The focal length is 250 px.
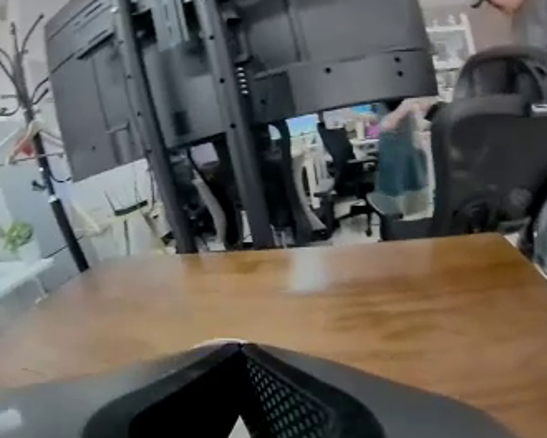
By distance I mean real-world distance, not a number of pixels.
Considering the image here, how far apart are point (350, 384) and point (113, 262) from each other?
0.741 meters

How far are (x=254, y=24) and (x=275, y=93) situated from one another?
0.184m

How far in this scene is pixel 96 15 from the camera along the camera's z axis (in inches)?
18.70

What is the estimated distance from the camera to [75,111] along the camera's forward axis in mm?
676

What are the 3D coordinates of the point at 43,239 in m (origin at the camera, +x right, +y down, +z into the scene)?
(-1.312, 0.107, 1.096)

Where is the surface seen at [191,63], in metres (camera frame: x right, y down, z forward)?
(-0.190, -0.377, 0.533)

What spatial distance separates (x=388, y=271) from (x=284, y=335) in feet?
0.618

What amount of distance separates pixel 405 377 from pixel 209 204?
122.2 centimetres

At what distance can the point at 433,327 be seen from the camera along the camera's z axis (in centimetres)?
23.8

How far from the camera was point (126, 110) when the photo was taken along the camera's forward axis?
0.629m

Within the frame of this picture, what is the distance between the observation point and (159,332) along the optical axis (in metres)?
0.316

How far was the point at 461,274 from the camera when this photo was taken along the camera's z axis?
0.305 meters

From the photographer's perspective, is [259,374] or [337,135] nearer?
[259,374]

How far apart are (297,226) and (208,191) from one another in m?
0.484

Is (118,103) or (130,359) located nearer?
(130,359)

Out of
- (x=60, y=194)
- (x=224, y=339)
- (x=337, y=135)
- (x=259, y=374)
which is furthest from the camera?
(x=337, y=135)

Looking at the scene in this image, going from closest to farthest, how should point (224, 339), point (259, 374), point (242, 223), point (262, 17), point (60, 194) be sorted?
1. point (259, 374)
2. point (224, 339)
3. point (262, 17)
4. point (60, 194)
5. point (242, 223)

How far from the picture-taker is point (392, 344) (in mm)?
233

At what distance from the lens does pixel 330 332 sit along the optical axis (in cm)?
26.9

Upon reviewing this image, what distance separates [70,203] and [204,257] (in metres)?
0.738

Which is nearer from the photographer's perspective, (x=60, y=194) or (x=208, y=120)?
(x=208, y=120)

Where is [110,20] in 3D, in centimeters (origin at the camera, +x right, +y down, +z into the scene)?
(-40.6, -52.3, 47.3)

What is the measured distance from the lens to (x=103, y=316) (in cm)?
37.5
